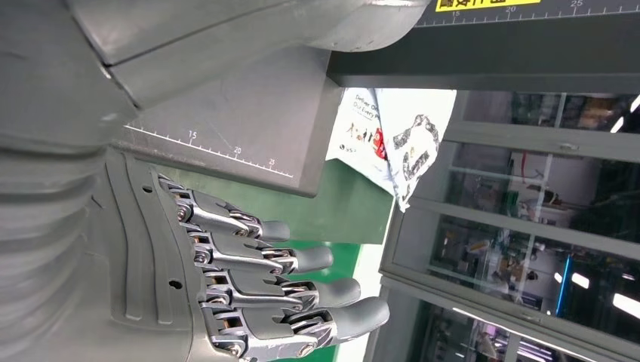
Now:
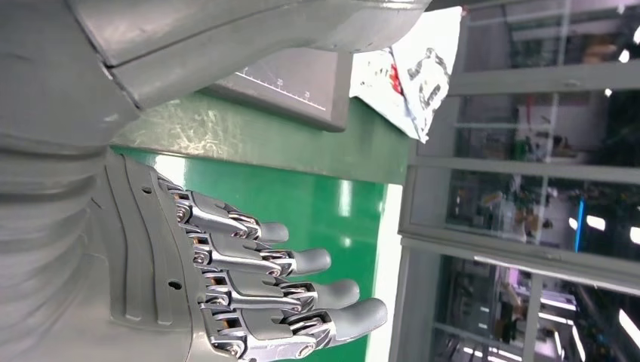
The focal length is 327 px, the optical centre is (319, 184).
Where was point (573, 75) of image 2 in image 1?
[568, 139]
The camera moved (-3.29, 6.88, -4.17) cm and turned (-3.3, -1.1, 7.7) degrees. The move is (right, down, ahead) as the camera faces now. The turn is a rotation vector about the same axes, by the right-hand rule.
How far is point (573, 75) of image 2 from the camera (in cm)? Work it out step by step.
In image 1: (568, 139)
Lens distortion: small
Without the rotation = (568, 139) rotated by (3.3, 1.1, -7.7) degrees = (571, 84)
Shift in y = 84 - 75 = 9 px, too small to triangulate
Estimated depth ≈ 194.0 cm
